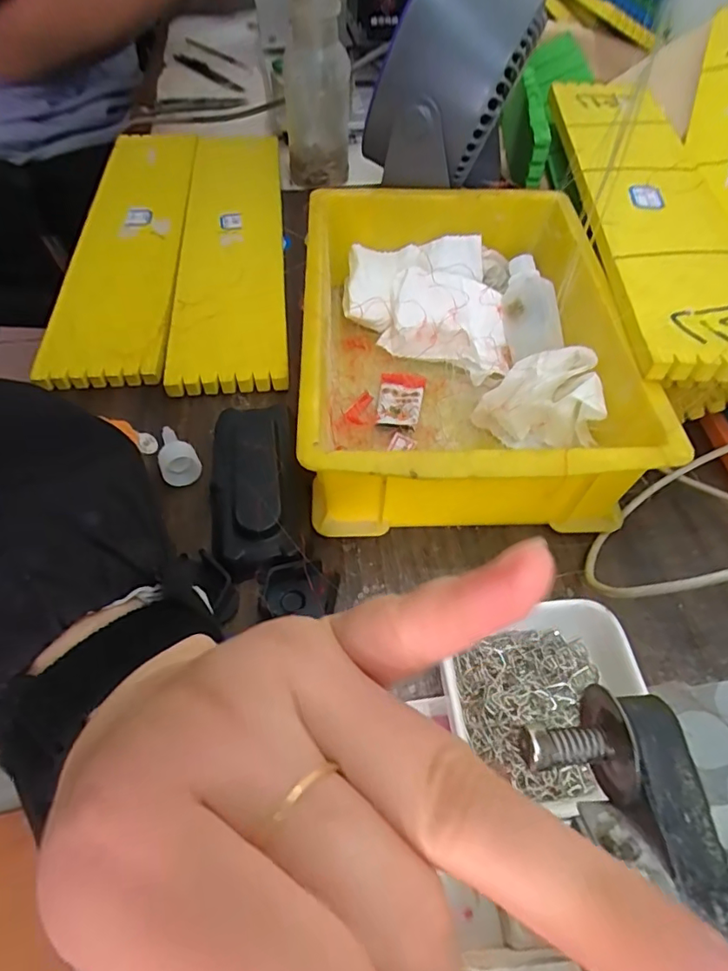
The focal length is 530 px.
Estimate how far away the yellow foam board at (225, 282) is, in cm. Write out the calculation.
Edges: (216, 138), (227, 393)
Real size ~ 21.5 cm
Size in pixels = sqrt((227 - 216)**2 + (393 - 138)**2) = 255 px
Depth = focal length * real size / size in pixels = 530 * 21.5 / 255 = 44.7 cm
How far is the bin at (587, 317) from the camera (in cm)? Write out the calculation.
Edges: (297, 446), (692, 446)
Real size ~ 24.5 cm
Size in pixels = 692 - 297 = 395 px
Depth = focal length * real size / size in pixels = 530 * 24.5 / 395 = 32.9 cm
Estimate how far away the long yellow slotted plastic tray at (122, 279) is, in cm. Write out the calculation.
Edges: (132, 136), (94, 388)
Real size ~ 21.3 cm
Size in pixels = sqrt((132 - 94)**2 + (388 - 136)**2) = 255 px
Depth = focal length * real size / size in pixels = 530 * 21.3 / 255 = 44.3 cm
